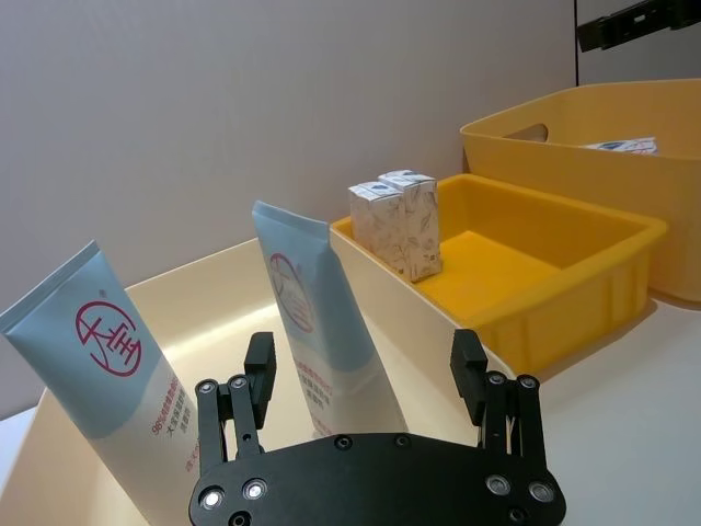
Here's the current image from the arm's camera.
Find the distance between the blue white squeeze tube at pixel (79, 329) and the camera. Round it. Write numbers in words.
seven inches
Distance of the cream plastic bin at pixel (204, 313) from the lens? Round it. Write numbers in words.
seventeen inches
